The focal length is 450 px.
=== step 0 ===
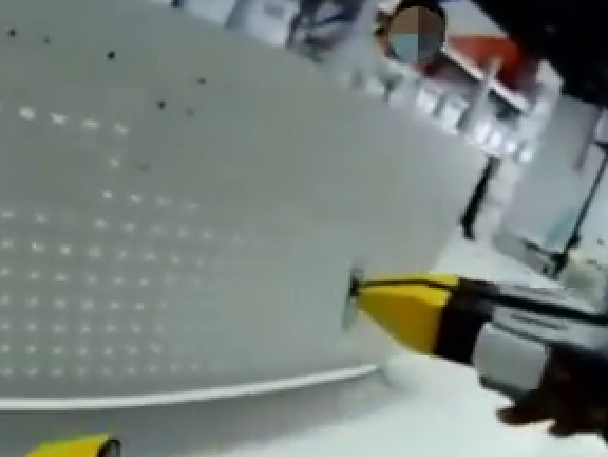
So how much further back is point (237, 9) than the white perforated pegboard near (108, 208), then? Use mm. 1793 millimetres
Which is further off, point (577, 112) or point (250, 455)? Point (577, 112)
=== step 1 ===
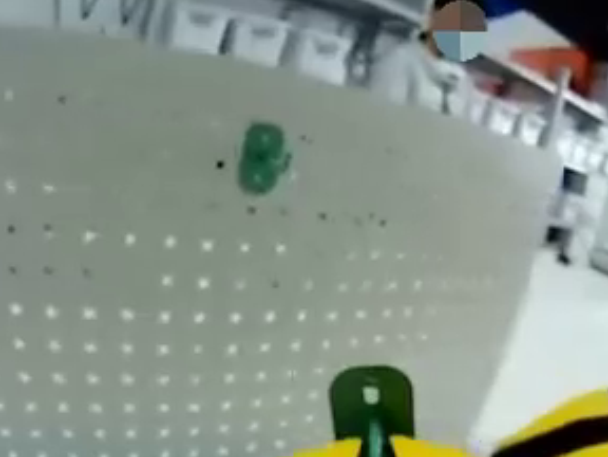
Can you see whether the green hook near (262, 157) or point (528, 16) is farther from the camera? Point (528, 16)
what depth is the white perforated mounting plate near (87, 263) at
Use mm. 256 millimetres
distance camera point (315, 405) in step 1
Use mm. 368 millimetres
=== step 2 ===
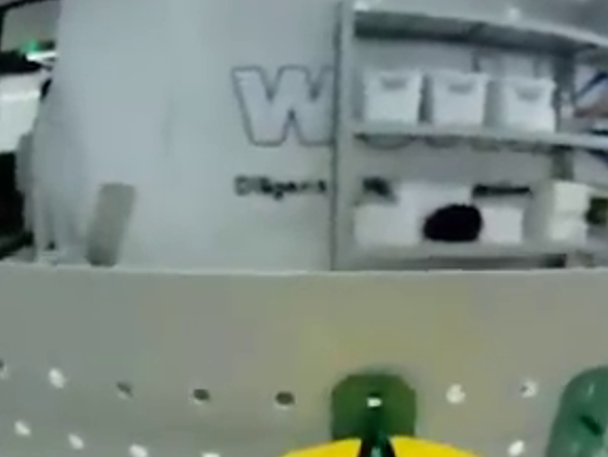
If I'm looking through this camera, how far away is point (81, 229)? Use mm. 2408 millimetres
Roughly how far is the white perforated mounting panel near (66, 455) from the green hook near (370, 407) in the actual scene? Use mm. 115 millimetres
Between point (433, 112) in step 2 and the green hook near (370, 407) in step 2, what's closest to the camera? The green hook near (370, 407) in step 2
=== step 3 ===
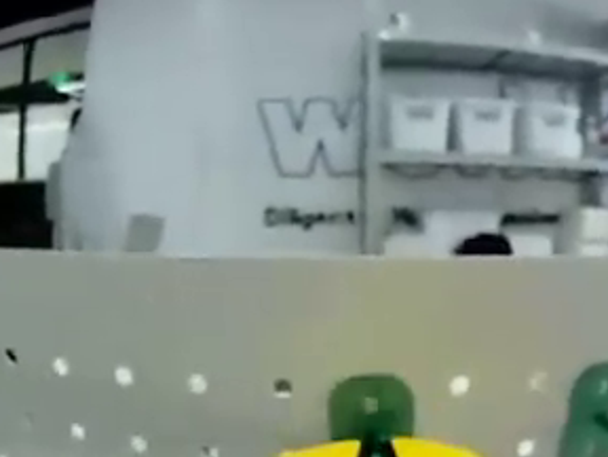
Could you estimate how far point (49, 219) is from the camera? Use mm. 2347 millimetres
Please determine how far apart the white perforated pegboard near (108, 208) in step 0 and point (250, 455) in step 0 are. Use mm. 286 millimetres
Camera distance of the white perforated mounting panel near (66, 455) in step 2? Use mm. 135 millimetres
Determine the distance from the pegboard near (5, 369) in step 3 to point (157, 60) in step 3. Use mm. 2577 millimetres
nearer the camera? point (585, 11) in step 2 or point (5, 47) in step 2 Point (585, 11) in step 2
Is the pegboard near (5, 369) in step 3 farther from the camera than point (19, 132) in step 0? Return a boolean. False
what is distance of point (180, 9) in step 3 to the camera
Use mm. 2349 millimetres
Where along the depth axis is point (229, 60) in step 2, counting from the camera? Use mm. 2466 millimetres
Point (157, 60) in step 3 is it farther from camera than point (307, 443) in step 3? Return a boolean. True
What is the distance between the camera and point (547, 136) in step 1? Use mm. 3191 millimetres
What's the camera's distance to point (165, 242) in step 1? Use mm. 273 millimetres
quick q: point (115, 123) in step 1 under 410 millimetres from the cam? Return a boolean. True
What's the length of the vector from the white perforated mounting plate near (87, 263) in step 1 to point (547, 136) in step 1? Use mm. 3681 millimetres
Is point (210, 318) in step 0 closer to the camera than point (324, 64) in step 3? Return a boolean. True
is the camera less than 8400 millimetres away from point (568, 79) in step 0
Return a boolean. True
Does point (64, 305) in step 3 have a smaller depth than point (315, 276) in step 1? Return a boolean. True
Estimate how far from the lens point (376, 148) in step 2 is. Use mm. 2501 millimetres
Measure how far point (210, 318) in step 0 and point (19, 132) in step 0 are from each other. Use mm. 262 millimetres
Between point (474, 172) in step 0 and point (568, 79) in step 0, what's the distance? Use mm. 5316 millimetres
